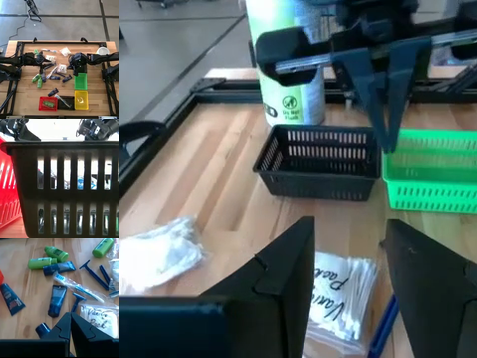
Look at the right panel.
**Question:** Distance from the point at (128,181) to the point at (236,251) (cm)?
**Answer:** 22.9 cm

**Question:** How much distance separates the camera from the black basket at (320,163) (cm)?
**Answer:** 50.2 cm

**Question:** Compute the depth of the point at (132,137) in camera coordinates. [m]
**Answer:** 0.559 m

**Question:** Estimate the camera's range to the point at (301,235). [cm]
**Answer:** 9.0 cm

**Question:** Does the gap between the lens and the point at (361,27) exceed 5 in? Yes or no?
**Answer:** yes

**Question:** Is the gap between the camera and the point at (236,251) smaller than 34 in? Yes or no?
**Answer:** yes

